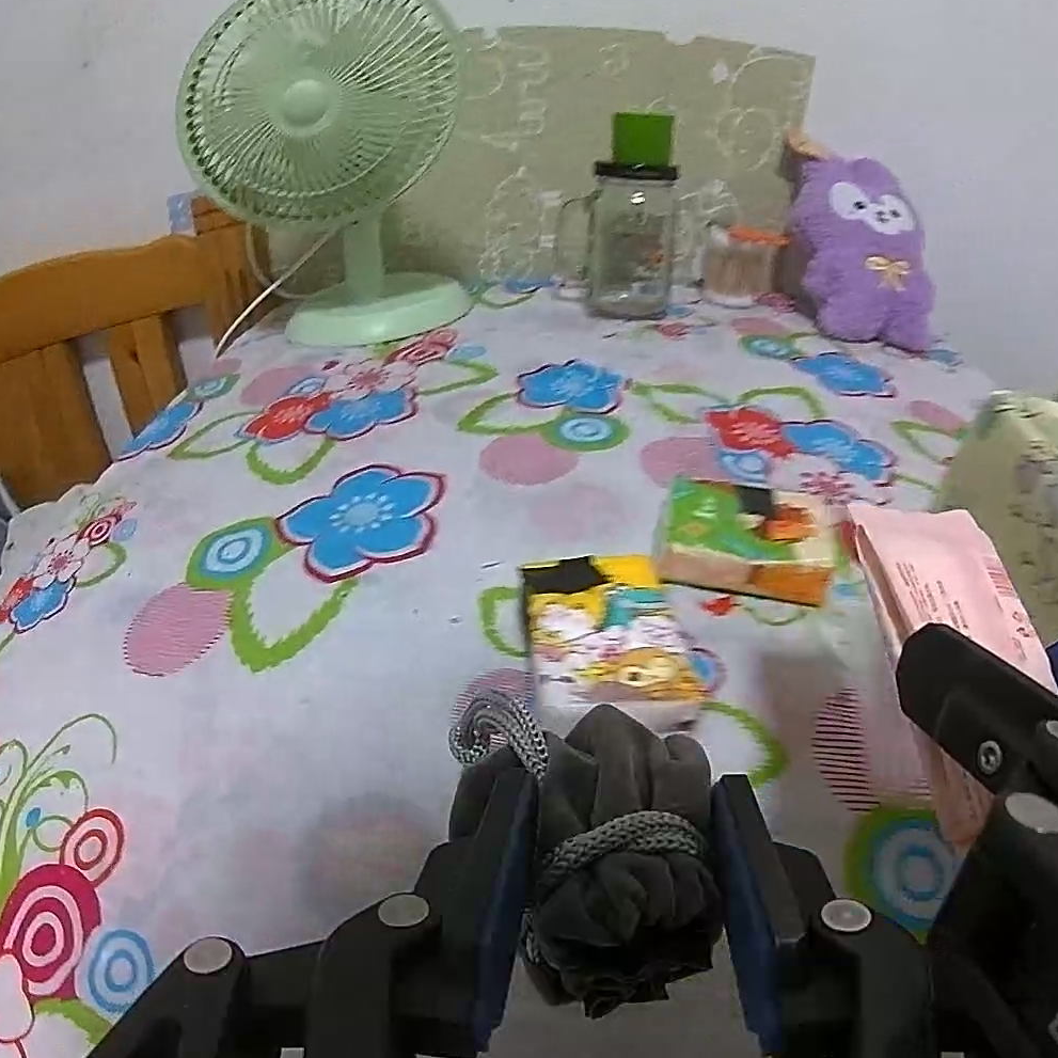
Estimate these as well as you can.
Query: Which object has less sideways clearance from the picture's left border, the purple plush or the green fan?
Result: The green fan
Query: Would the yellow cartoon tissue pack seen at [612, 637] need a longer hook than the purple plush to pull it in to the camera?
Result: No
Query: To touch the yellow cartoon tissue pack seen at [612, 637], would the camera have to travel farther than the green fan is from it?
Result: No
Query: Which of the green-orange pack seen at [745, 541] or the purple plush would need the larger backdrop to be photographed in full?
Result: The purple plush
Query: Which way would a fan aimed from the green-orange pack seen at [745, 541] at the green fan push the air, left or right as seen by the camera?
Result: Left
Query: With depth measured from the camera, does `depth(the purple plush) < depth(the green fan)` hold?
Result: No
